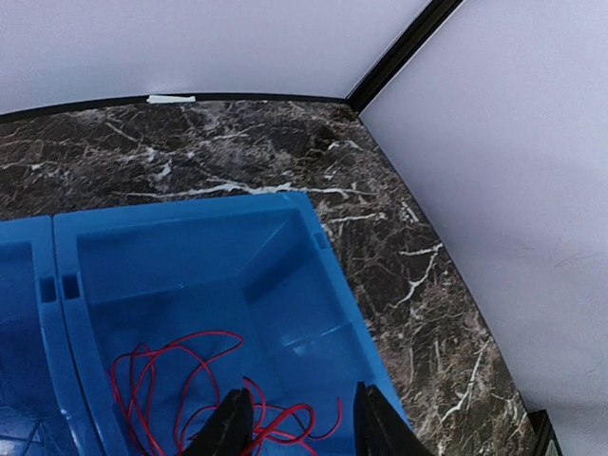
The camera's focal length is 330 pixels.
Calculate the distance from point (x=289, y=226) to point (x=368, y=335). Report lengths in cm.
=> About 8.5 centimeters apart.
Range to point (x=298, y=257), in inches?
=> Its depth is about 8.2 inches.
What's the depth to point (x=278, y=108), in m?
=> About 0.445 meters from the camera.
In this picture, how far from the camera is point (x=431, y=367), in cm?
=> Its depth is about 34.5 centimeters.
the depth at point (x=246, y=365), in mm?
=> The depth is 245 millimeters.
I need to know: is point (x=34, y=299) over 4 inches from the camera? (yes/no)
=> yes
